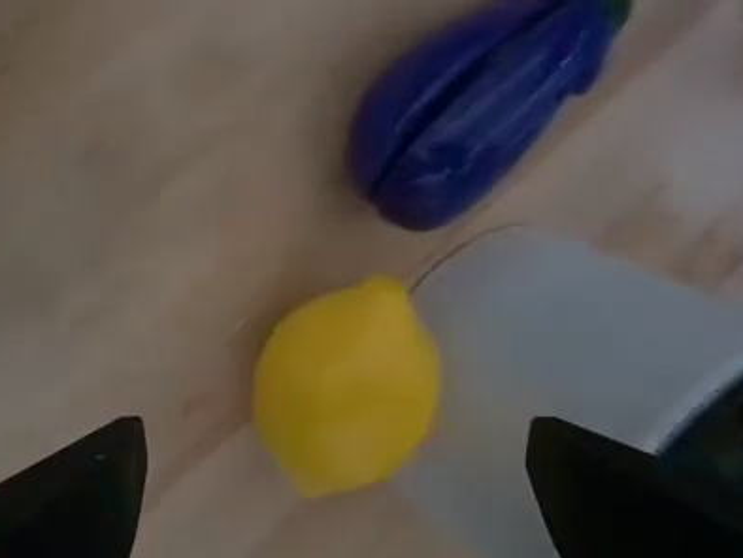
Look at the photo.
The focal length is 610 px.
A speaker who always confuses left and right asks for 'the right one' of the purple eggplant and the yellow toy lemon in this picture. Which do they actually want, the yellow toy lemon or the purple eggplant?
the yellow toy lemon

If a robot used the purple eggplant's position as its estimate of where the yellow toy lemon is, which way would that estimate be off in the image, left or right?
right

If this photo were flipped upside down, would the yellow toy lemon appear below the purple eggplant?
no

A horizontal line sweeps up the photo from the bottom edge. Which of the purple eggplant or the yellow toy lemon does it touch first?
the yellow toy lemon

